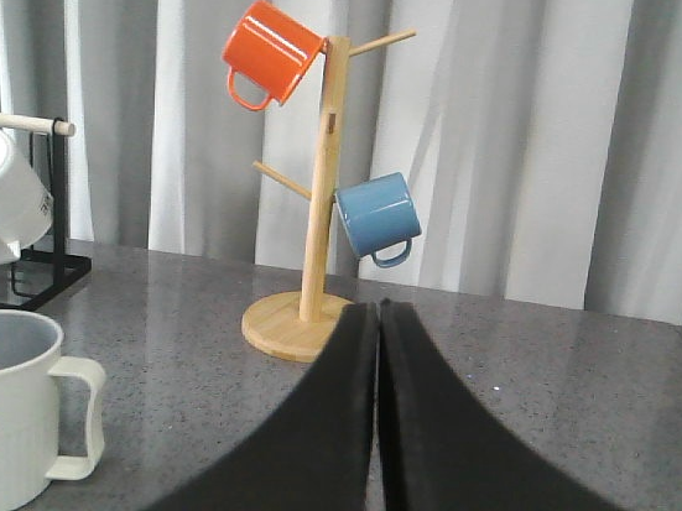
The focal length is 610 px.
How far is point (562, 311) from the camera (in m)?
0.736
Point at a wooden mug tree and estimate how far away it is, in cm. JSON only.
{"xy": [290, 326], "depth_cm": 59.5}
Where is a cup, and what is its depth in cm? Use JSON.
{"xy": [375, 208], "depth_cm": 56.1}
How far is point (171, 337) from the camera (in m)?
0.572
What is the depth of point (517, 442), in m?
0.069
